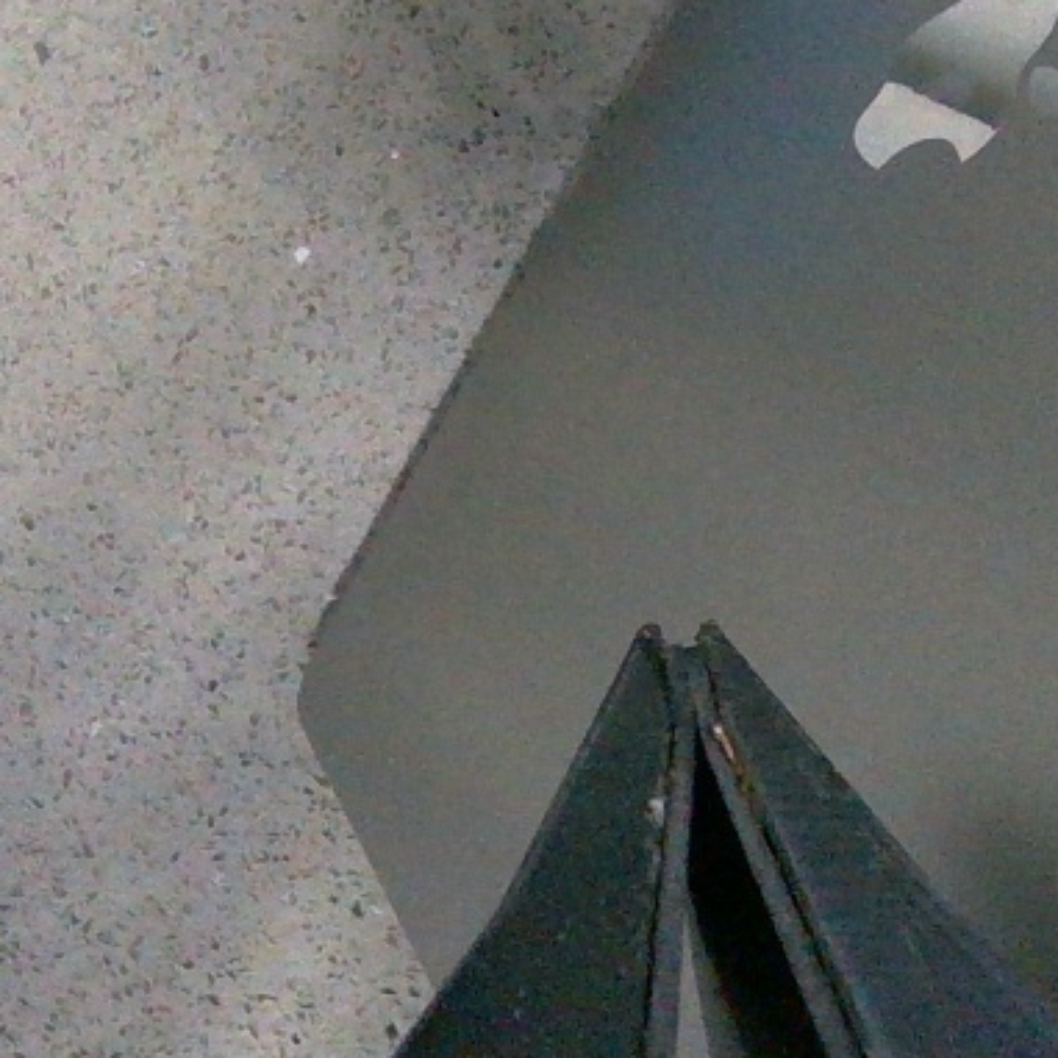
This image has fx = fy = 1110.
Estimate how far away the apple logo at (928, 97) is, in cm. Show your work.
Real size ~ 4.0 cm
Edges: (854, 132), (1043, 43)
Apparent size = sqrt((1043 - 854)**2 + (132 - 43)**2) = 209 px
Distance from the camera = focal length * real size / apparent size = 1110 * 4.0 / 209 = 21.2 cm
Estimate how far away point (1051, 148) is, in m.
0.215
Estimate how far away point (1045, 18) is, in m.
0.222
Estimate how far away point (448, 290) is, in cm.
25.4
